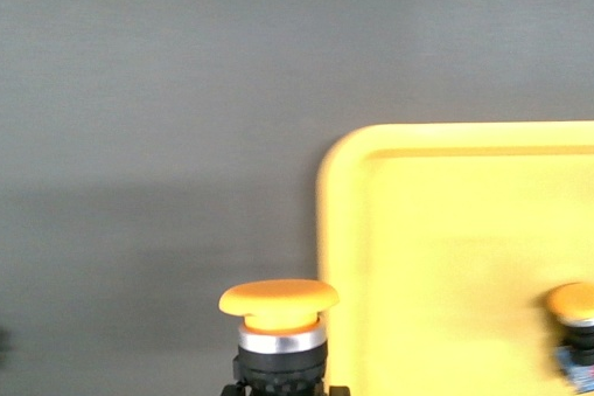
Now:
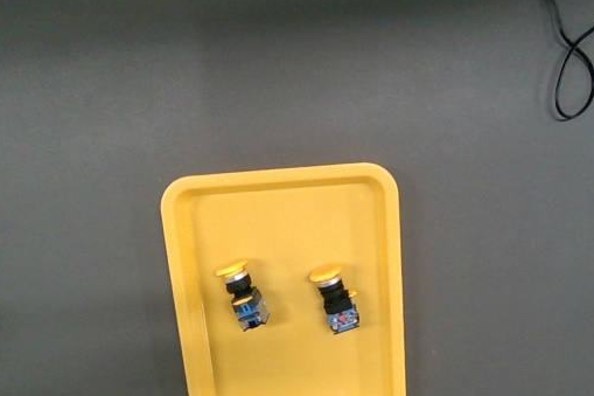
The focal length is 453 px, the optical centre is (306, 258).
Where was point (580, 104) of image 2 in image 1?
out of view
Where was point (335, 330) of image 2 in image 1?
[580, 387]
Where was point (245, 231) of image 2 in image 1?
[448, 222]
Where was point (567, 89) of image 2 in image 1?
out of view
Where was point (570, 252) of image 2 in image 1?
out of view
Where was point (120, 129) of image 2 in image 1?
[246, 23]
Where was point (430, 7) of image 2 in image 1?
out of view
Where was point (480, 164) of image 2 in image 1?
out of view
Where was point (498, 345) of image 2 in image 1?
out of view
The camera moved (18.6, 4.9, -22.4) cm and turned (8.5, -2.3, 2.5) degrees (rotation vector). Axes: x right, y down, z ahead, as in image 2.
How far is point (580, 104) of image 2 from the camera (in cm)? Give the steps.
In image 1: out of view, so can't triangulate
Depth by eye ≈ 48.9 cm
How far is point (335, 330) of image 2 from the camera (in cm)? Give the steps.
In image 1: (580, 387)
Lens distortion: small
Without the rotation = (580, 387) rotated by (-8.5, 2.3, -2.5) degrees = (629, 454)
Shift in x = 629 - 335 = 294 px
Pixels from centre = 629 - 306 = 323 px
Depth = (focal length * move right - pixels from centre * move ahead) / shift = (453 * 18.6 - 323 * (-22.4)) / 294 = (8425.8 - (-7235.2)) / 294 = 15661 / 294 = 53.3 cm
